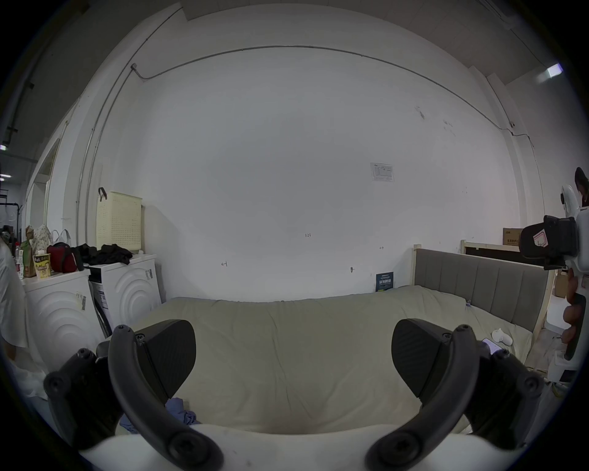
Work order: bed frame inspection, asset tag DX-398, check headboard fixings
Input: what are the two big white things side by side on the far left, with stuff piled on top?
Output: They look like front-loading washing machines.
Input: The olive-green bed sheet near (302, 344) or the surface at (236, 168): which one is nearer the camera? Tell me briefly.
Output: The olive-green bed sheet near (302, 344), it seems.
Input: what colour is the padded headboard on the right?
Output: The headboard is grey.
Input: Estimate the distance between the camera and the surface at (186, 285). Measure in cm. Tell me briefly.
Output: Looks like 122 centimetres.
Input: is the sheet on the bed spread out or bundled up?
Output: It's spread out over the bed, with some wrinkles.
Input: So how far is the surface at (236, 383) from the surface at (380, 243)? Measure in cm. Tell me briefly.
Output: ~133 centimetres
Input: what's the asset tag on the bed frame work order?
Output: DX-398
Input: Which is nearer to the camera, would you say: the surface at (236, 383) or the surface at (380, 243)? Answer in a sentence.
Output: The surface at (236, 383) is in front.
